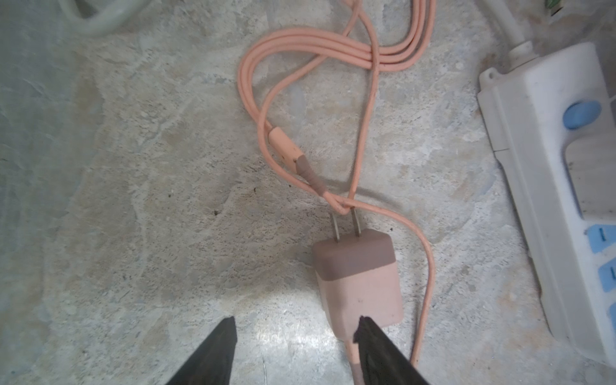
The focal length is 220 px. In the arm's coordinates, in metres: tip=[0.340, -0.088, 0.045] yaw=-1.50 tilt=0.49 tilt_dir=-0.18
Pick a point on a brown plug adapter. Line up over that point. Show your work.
Brown plug adapter: at (356, 265)
Where the gripper would land: (287, 292)
Gap right in the image: about 0.034 m
Gap up in the image: about 0.021 m
Image right, in the arm's axes = (cos(yaw), sin(yaw)) = (cos(-1.50), sin(-1.50)) = (0.071, -0.997)
Image up, in the arm's axes = (-sin(yaw), cos(yaw)) = (0.997, 0.071)
Move = gap right * image right + gap up * image up = 0.034 * (0.071, -0.997) + 0.021 * (0.997, 0.071) = (0.023, -0.032) m
Goal = tip + move = (0.340, -0.088) + (0.023, -0.032) = (0.363, -0.120) m
Length of the move = sqrt(0.023^2 + (-0.032)^2) = 0.039 m
Lined up before moving (within 0.02 m)? 0.039 >= 0.02, so no
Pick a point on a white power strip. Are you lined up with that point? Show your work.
White power strip: at (527, 98)
Where the gripper would land: (287, 292)
Gap right in the image: about 0.132 m
Gap up in the image: about 0.107 m
Image right, in the arm's axes = (cos(yaw), sin(yaw)) = (cos(-1.50), sin(-1.50)) = (0.071, -0.997)
Image up, in the arm's axes = (-sin(yaw), cos(yaw)) = (0.997, 0.071)
Move = gap right * image right + gap up * image up = 0.132 * (0.071, -0.997) + 0.107 * (0.997, 0.071) = (0.116, -0.124) m
Goal = tip + move = (0.340, -0.088) + (0.116, -0.124) = (0.456, -0.212) m
Length of the move = sqrt(0.116^2 + (-0.124)^2) = 0.170 m
Lined up (within 0.02 m)? 0.170 >= 0.02, so no
